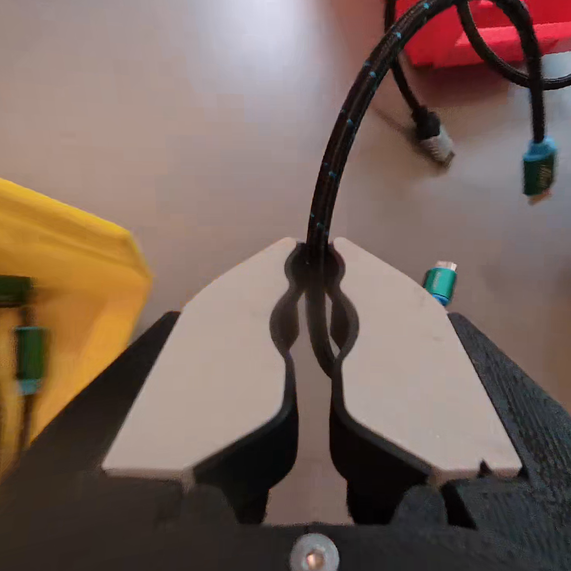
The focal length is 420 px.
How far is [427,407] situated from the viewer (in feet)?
0.238

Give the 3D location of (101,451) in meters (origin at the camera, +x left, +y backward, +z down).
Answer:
(0.028, -0.069, 0.026)

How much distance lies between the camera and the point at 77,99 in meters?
0.262

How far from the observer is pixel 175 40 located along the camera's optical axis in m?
0.290

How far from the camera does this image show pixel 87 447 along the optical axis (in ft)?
0.228

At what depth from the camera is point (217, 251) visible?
273 millimetres

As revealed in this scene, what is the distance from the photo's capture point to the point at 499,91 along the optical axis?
1.282 feet

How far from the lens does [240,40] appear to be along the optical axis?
0.306m

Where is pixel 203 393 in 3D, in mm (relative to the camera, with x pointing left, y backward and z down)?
(14, -77, 19)

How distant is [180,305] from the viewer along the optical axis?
26.1 centimetres

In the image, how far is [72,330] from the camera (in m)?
0.237
